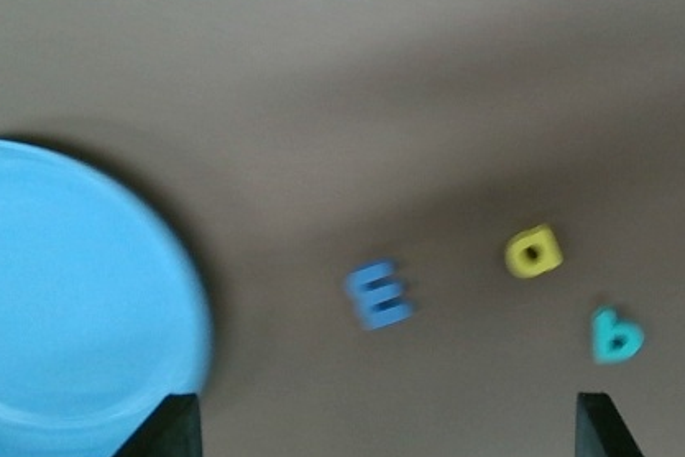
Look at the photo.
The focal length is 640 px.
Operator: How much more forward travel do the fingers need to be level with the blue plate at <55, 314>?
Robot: 7.0 in
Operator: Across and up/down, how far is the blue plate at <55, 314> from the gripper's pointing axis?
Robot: 7.7 in to the left, then 1.4 in down
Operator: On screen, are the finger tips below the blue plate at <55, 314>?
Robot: yes
